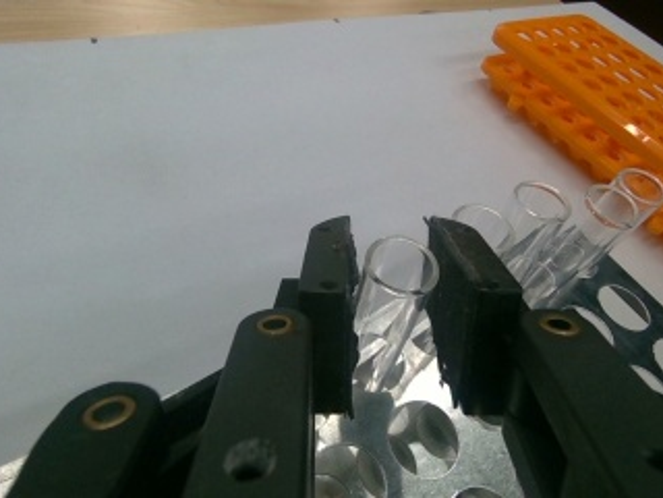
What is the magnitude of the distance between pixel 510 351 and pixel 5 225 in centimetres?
23.1

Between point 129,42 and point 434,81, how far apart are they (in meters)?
0.235

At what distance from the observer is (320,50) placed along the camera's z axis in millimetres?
366

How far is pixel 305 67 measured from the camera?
0.348 m

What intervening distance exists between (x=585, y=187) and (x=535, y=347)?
0.303 m

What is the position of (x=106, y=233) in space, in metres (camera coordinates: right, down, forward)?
(-0.109, -0.008, 0.221)

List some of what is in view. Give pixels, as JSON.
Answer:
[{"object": "clear glass test tube", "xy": [394, 279]}]

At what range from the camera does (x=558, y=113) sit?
13.14 inches

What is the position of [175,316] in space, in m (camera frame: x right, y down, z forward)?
(-0.069, 0.030, 0.201)

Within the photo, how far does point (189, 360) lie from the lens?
189 mm

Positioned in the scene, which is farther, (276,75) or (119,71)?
(276,75)

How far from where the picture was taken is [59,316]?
0.191 m

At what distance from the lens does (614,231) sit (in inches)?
4.81

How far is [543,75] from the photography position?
32.4cm

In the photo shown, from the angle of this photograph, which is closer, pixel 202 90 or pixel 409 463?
pixel 409 463

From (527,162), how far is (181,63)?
10.18 inches

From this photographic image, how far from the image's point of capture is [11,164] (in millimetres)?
235

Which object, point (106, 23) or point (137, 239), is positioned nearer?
point (137, 239)
